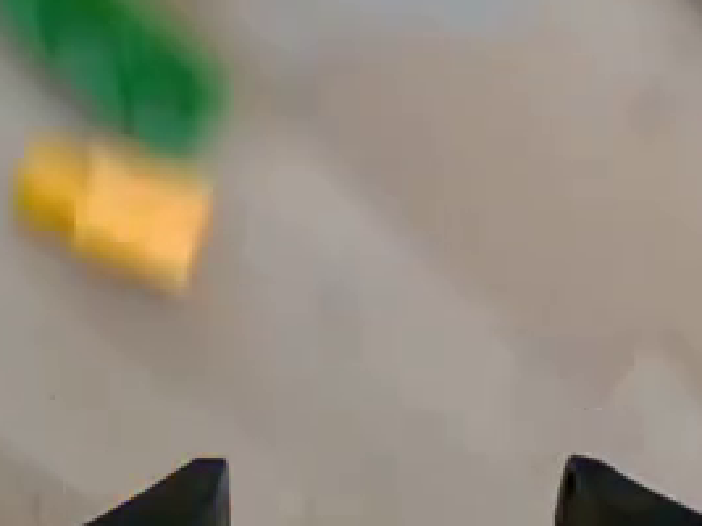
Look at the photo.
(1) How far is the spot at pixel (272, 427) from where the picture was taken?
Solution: About 30.4 centimeters.
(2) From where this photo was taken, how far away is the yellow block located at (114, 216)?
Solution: About 27.1 centimeters.
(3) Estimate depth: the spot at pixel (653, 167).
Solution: About 34.9 centimeters.
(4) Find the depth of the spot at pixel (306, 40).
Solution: About 30.7 centimeters.
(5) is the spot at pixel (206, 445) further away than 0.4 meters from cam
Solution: No.
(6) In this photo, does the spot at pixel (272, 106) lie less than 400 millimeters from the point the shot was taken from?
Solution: Yes.
